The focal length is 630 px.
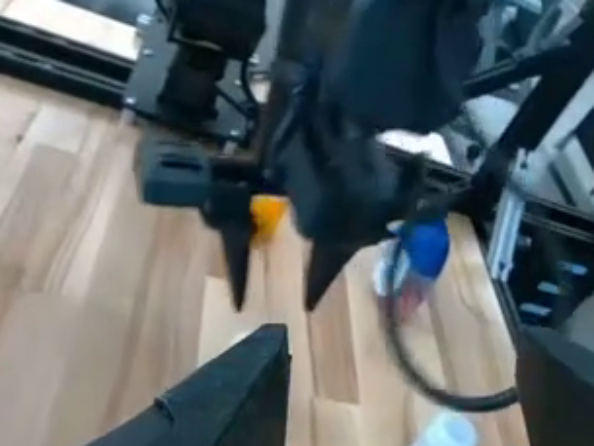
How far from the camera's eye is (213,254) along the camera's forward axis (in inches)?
22.40

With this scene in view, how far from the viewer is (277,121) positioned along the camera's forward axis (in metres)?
0.34

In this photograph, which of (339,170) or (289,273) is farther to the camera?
(289,273)

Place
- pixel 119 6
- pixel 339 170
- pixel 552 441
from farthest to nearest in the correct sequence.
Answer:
pixel 119 6
pixel 339 170
pixel 552 441

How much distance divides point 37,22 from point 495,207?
56.7 centimetres

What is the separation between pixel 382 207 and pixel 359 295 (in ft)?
0.89

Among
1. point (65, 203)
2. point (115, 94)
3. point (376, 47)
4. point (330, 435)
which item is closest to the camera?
point (376, 47)

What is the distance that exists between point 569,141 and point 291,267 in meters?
3.00

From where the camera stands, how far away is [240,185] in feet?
1.19

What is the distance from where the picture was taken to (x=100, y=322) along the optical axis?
0.47 meters

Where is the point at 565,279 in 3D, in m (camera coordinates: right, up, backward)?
(0.370, -0.077, -0.833)

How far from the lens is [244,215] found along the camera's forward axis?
14.60 inches

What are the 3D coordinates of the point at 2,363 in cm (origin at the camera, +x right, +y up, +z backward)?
(-19.0, -9.2, -42.6)

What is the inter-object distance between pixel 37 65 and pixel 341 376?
0.43 m

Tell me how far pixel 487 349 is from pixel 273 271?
22.6cm

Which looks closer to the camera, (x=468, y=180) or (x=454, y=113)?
(x=454, y=113)

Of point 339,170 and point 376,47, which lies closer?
point 376,47

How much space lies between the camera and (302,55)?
0.32 metres

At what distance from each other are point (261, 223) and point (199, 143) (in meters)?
0.14

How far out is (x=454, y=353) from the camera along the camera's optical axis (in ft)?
1.92

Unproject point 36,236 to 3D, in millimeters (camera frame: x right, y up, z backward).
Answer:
(-202, -11, -514)

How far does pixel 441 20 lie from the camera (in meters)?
0.28

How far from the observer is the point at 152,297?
510mm
